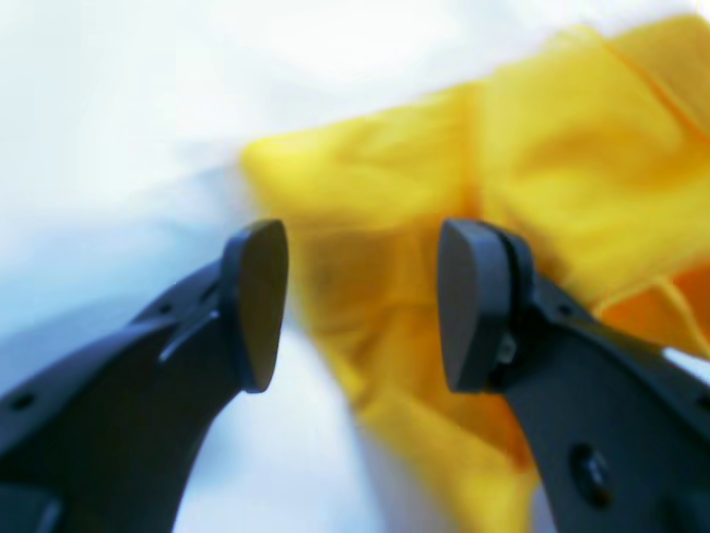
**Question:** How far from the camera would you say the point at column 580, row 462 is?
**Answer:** The depth is 6.8 cm.

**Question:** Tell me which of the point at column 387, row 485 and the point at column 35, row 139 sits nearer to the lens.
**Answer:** The point at column 35, row 139, by the look of it.

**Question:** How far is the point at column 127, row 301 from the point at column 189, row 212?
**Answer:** Straight line: 3.4 cm.

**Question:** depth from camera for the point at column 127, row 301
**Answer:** 12.6 cm.

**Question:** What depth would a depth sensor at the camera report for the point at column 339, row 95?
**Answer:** Looks like 16.1 cm.

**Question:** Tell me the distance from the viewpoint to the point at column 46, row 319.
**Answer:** About 11.7 cm.

